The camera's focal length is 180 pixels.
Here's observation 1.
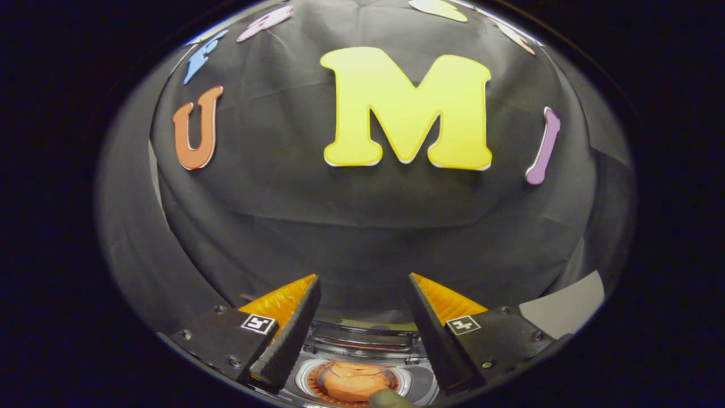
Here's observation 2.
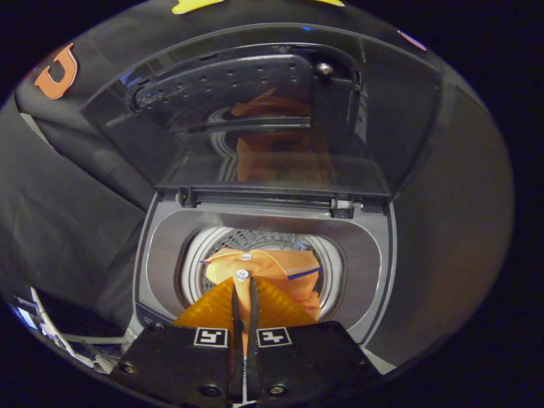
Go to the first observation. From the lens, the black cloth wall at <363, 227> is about 45.4 centimeters away.
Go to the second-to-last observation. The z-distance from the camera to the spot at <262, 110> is 32.1 centimeters.
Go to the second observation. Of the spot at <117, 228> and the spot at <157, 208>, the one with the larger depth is the spot at <117, 228>.
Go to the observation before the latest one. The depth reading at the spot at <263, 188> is 41.8 centimeters.
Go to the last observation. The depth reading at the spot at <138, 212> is 82.8 centimeters.
